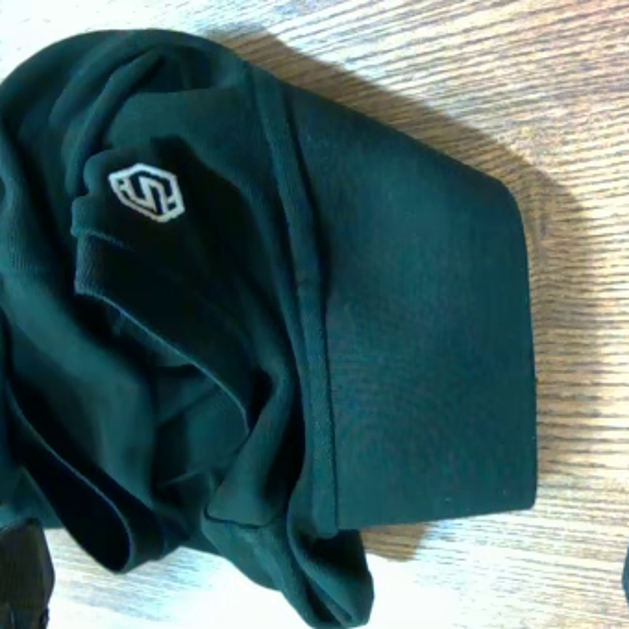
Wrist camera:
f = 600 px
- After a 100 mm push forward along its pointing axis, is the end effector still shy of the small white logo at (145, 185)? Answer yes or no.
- no
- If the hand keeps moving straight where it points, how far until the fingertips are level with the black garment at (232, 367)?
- approximately 76 mm
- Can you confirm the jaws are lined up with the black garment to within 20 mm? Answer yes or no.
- no
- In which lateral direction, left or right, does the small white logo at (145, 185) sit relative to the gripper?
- left
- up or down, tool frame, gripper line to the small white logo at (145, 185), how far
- 41 mm up
